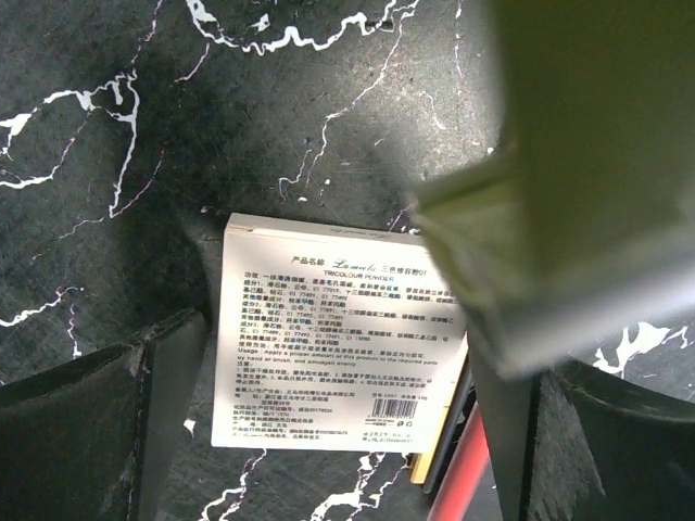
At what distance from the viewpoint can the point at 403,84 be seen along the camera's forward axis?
0.13 metres

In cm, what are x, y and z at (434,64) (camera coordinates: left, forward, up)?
(-2.5, 13.2, 5.5)

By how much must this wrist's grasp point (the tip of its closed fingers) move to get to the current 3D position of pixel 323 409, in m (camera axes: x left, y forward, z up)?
(0.004, 0.013, -0.032)

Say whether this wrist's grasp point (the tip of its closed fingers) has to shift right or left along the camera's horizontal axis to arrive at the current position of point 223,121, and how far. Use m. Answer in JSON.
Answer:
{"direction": "left", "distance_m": 0.030}

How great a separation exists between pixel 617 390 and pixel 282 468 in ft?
0.46

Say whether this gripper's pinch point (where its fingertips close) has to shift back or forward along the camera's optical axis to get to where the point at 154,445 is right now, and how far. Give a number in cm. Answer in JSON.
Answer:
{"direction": "back", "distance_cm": 3.7}

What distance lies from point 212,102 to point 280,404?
0.321ft

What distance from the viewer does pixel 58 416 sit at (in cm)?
7.6

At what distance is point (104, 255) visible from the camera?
0.14 meters

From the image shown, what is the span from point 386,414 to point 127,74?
0.13 m

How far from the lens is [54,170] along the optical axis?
0.13 meters

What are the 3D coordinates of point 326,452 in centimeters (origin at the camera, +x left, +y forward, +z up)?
(0.8, 18.4, -7.5)

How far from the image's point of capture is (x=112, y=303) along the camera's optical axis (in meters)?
0.15

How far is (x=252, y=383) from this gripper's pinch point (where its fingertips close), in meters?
0.04

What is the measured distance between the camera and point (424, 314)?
0.500 feet

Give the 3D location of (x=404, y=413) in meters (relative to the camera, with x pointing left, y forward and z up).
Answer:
(-0.020, 0.166, -0.054)

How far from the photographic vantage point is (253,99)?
0.13 m

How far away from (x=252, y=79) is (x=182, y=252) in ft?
0.18

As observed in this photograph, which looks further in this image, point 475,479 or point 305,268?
point 475,479

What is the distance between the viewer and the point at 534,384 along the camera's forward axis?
94 millimetres

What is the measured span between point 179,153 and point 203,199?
1.4 cm

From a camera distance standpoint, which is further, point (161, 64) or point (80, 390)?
point (161, 64)

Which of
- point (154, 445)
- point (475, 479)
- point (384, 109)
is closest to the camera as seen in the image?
point (154, 445)

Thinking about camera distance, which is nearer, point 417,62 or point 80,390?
point 80,390

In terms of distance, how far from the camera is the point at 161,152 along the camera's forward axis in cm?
13.3

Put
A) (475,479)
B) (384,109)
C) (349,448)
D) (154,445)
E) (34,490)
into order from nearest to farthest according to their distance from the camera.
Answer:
(34,490) → (154,445) → (384,109) → (349,448) → (475,479)

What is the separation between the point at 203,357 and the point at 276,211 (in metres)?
0.05
